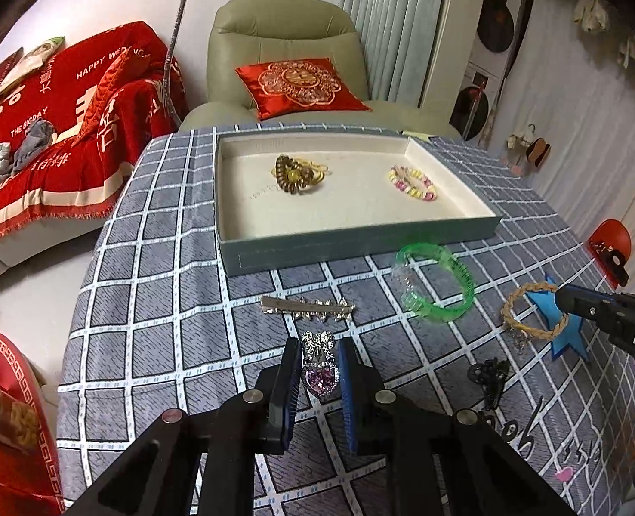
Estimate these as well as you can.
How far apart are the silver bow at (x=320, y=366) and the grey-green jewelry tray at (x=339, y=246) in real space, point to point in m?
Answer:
0.101 meters.
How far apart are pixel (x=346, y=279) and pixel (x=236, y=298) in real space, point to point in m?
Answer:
0.083 meters.
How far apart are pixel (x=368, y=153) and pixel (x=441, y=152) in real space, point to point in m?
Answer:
0.193 meters.
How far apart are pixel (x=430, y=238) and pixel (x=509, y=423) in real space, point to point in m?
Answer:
0.173 meters.
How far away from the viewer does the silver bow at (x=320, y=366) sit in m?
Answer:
0.123 meters.
